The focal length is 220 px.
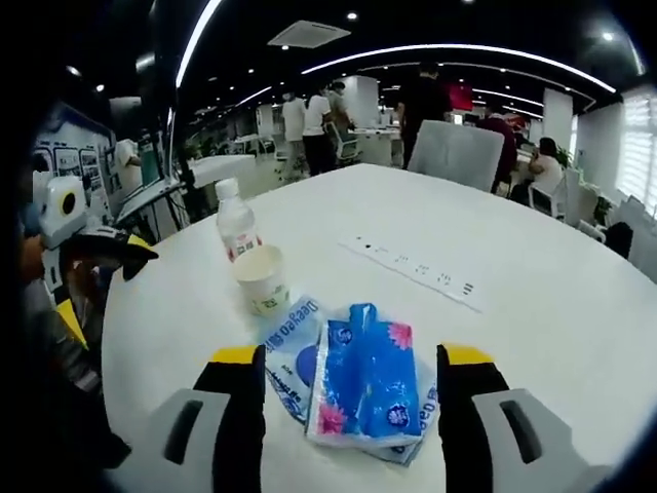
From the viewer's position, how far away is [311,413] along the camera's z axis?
6.33 inches

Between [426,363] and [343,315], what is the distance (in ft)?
0.42

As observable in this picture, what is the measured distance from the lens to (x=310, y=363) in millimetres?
214

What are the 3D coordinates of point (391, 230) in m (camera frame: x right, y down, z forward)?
(0.101, -0.045, 0.479)

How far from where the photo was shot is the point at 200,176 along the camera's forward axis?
1.63 m

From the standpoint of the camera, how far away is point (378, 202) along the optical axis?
61.7cm

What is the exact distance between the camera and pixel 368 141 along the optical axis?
125.86 inches

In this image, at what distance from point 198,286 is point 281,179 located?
10.488 feet

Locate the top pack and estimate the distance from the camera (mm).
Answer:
[364,375], 180 mm

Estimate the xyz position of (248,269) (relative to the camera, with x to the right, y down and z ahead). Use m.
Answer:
(-0.126, 0.024, 0.262)

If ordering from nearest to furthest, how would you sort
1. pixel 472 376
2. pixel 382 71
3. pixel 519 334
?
pixel 472 376 → pixel 519 334 → pixel 382 71

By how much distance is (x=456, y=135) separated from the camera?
0.82 m

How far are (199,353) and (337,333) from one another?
0.20 meters

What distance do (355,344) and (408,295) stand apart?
13.5cm

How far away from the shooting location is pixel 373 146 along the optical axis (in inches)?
127.92

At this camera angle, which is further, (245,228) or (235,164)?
(235,164)

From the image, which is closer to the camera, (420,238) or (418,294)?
(418,294)

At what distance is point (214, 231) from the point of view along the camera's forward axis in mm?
530
